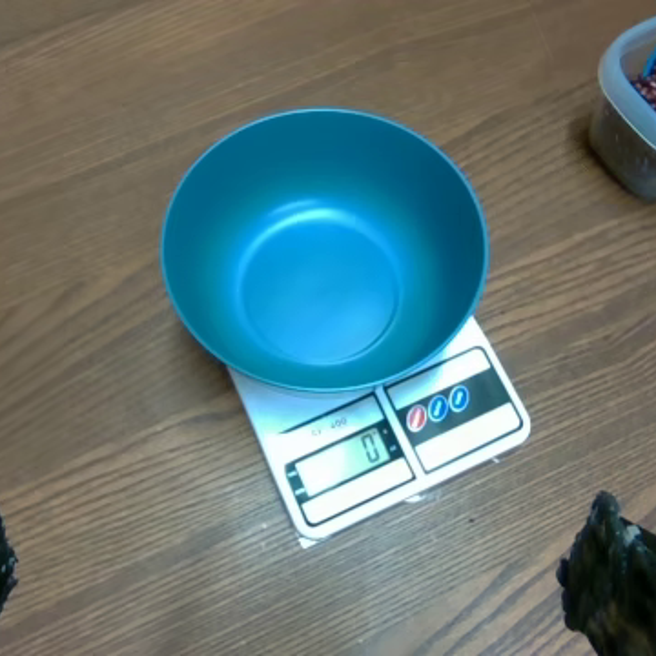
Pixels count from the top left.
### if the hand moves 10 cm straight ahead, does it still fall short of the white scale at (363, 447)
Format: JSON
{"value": true}

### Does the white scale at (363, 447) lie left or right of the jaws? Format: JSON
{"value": "right"}

